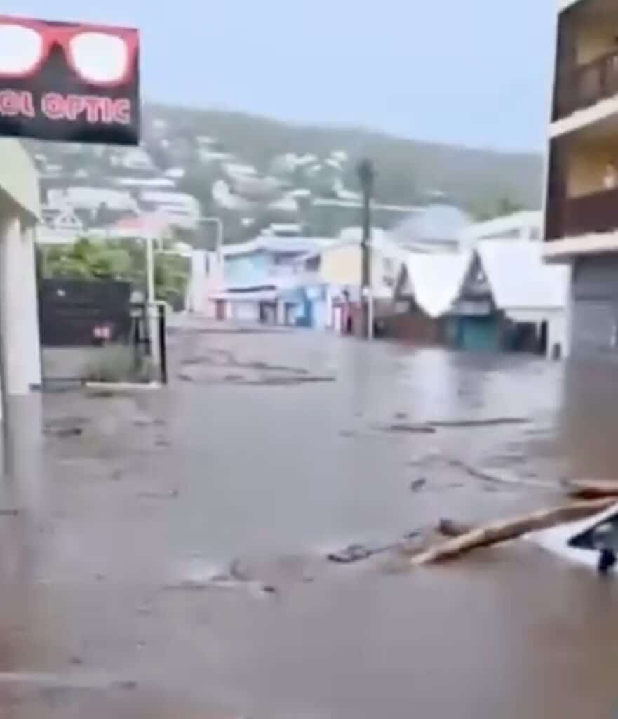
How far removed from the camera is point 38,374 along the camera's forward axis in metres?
13.6

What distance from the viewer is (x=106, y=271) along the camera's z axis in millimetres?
22344

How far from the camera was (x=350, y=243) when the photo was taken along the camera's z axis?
50.7m

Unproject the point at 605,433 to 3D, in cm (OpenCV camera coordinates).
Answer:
(236, 59, 980)

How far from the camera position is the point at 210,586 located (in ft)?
14.3

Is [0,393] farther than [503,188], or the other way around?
[503,188]

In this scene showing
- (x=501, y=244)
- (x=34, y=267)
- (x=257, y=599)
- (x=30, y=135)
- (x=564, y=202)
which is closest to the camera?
(x=257, y=599)

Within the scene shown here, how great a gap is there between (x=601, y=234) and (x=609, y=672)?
54.2 ft

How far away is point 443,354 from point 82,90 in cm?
1823

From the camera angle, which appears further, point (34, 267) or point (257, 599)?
point (34, 267)

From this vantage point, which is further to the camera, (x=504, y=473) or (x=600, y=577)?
(x=504, y=473)

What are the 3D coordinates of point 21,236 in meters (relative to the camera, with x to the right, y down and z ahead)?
(-3.12, -1.34, 13.38)

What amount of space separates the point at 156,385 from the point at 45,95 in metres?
7.52

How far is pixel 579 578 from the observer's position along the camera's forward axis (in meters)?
4.44

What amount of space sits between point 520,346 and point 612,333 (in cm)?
867

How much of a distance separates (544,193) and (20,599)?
19.0 meters

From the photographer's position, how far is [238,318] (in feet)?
189

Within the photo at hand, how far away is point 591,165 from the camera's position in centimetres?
2156

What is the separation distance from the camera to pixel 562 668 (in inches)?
133

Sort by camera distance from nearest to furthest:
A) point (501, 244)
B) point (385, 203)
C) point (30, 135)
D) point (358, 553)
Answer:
point (358, 553) → point (30, 135) → point (501, 244) → point (385, 203)

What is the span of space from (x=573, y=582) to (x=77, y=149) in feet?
18.6

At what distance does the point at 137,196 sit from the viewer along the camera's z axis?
31734 millimetres

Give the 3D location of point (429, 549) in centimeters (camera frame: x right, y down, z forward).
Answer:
(49, 77, 502)
